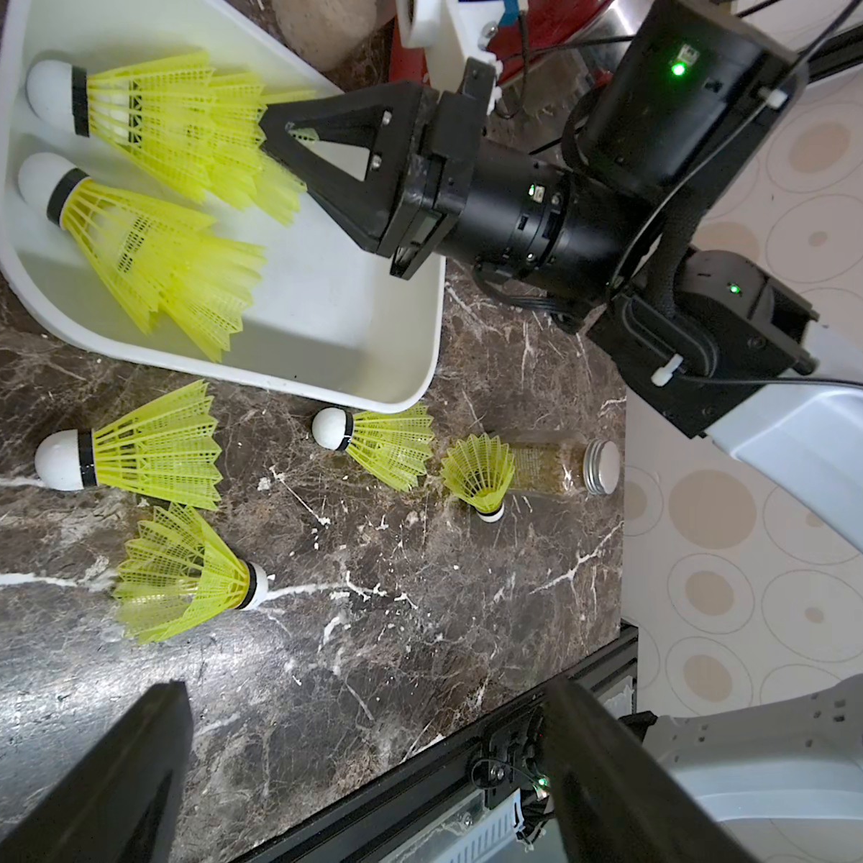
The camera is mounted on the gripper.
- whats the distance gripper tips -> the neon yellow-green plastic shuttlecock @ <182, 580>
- 0.211 m
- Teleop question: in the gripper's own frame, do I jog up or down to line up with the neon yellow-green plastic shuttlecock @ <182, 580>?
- down
